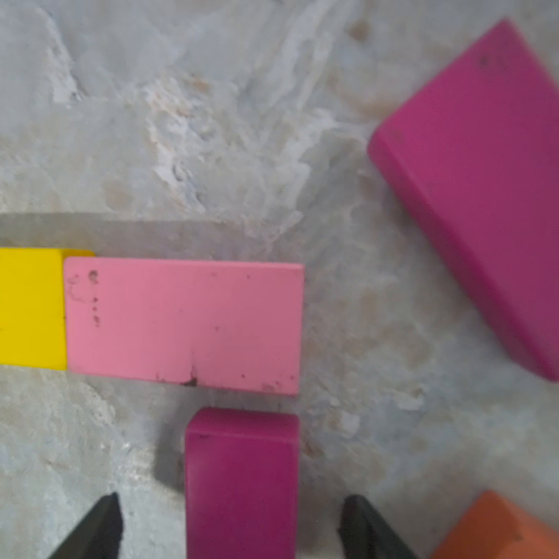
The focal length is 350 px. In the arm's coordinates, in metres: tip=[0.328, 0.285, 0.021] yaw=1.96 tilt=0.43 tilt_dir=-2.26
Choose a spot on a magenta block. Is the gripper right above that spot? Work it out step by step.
Magenta block: pixel (240, 444)
Going straight down, the gripper lands at: (240, 516)
Error right in the picture ≈ 0.001 m
Error up in the picture ≈ 0.022 m
Picture right, in the arm's axes = (cos(yaw), sin(yaw)) = (cos(1.96), sin(1.96)) = (-0.379, 0.925)
Picture up, in the arm's axes = (-sin(yaw), cos(yaw)) = (-0.925, -0.379)
Move = error right · picture right + error up · picture up = 0.001 · (-0.379, 0.925) + 0.022 · (-0.925, -0.379) = (-0.021, -0.007) m
Target = tip + move = (0.328, 0.285) + (-0.021, -0.007) = (0.307, 0.278) m
Distance to move = √((-0.021)² + (-0.007)²) = 0.022 m
Lined up (within 0.02 m)? 0.022 ≥ 0.02, so no
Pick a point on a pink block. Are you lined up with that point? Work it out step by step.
Pink block: pixel (556, 250)
Going straight down, the gripper lands at: (240, 516)
Error right in the picture ≈ 0.065 m
Error up in the picture ≈ 0.065 m
Picture right, in the arm's axes = (cos(yaw), sin(yaw)) = (cos(1.96), sin(1.96)) = (-0.379, 0.925)
Picture up, in the arm's axes = (-sin(yaw), cos(yaw)) = (-0.925, -0.379)
Move = error right · picture right + error up · picture up = 0.065 · (-0.379, 0.925) + 0.065 · (-0.925, -0.379) = (-0.085, 0.035) m
Target = tip + move = (0.328, 0.285) + (-0.085, 0.035) = (0.243, 0.320) m
Distance to move = √((-0.085)² + 0.035²) = 0.092 m
Lined up (within 0.02 m)? 0.092 ≥ 0.02, so no
